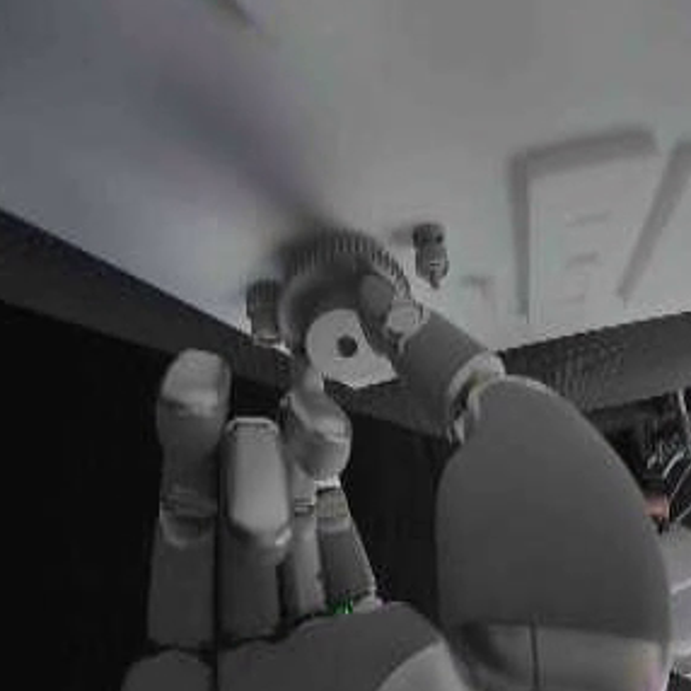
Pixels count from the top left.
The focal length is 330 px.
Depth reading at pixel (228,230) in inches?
5.0 inches from the camera.
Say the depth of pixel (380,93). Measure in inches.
That's 3.3 inches.
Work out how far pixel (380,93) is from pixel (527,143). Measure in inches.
About 2.0 inches apart.
